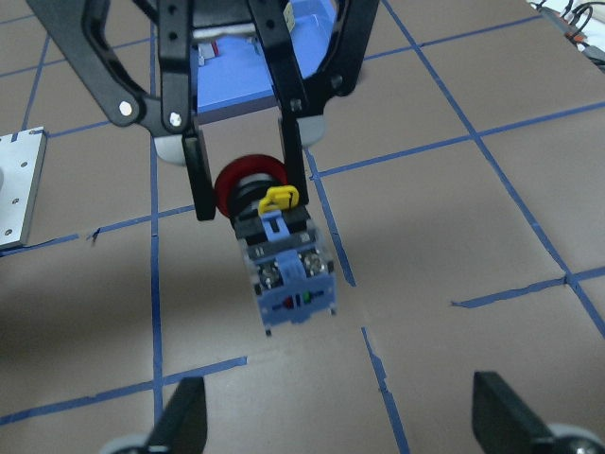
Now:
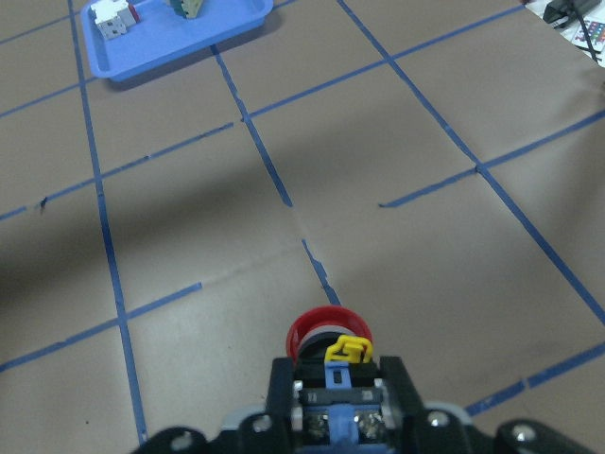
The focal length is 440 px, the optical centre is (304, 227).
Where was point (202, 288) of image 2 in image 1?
[247, 365]
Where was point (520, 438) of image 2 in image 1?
on the gripper
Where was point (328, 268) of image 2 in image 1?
[388, 367]
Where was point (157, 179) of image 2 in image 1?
[214, 229]
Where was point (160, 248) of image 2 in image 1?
[208, 308]
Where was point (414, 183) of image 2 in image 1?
[493, 284]
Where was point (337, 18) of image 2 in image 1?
[423, 82]
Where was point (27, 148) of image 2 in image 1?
[88, 171]
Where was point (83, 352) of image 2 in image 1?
[112, 413]
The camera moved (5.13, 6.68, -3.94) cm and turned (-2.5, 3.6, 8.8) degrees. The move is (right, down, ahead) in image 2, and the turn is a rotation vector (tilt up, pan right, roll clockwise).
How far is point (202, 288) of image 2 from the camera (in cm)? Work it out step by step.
Match in image 1: (247, 365)
Lens distortion: small
With the camera's turn undone = (247, 365) rotated by (2.5, -3.6, -8.8) degrees = (240, 354)
Shift in y = 354 - 288 = 66 px
Pixels from centre = 354 - 227 = 127 px
Depth = (focal length * move down - pixels from centre * move ahead) / shift = (440 * 6.68 - 127 * (-3.94)) / 66 = (2939.2 - (-500.38)) / 66 = 3439.58 / 66 = 52.1 cm
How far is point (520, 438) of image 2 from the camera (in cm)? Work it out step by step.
Match in image 1: it moves with the camera, so can't triangulate
Estimated depth ~ 10.2 cm
